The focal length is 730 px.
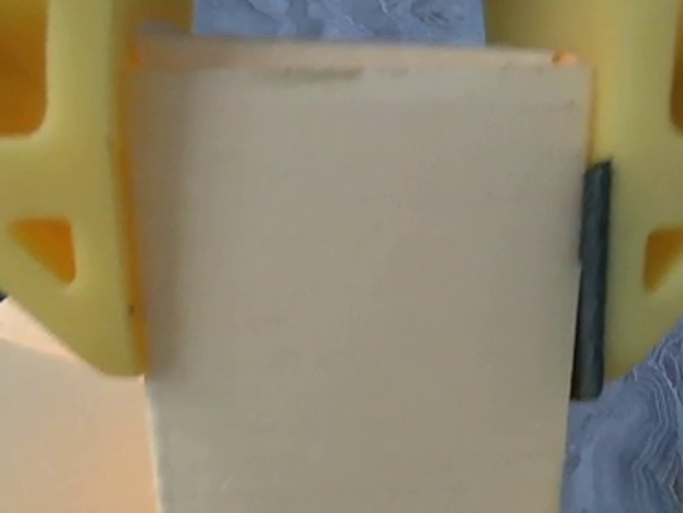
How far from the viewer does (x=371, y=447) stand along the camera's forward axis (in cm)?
6.6

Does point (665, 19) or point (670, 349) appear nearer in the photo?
point (665, 19)

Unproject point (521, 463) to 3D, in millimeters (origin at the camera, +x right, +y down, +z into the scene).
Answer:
(17, 20, 68)

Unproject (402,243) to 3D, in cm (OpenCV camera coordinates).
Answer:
(0.5, -0.1, 6.2)

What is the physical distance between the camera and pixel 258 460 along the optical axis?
6.6cm

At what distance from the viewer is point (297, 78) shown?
5.9cm

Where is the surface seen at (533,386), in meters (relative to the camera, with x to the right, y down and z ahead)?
(0.018, 0.012, 0.066)

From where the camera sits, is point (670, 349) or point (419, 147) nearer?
point (419, 147)

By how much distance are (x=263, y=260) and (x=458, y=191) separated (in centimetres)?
1.7

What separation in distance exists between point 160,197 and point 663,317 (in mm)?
45

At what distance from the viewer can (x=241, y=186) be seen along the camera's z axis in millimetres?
61

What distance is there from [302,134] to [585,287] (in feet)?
0.09

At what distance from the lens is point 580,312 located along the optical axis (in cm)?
6.4

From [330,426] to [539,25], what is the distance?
45 mm

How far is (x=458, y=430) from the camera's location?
0.07m

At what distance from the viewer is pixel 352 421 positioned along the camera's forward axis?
65mm

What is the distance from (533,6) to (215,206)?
0.04m

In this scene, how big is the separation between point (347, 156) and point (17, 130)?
3.2 cm

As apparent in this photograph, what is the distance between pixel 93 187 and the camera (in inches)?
2.24

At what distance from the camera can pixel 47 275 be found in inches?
2.33

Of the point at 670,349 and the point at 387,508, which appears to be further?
the point at 670,349
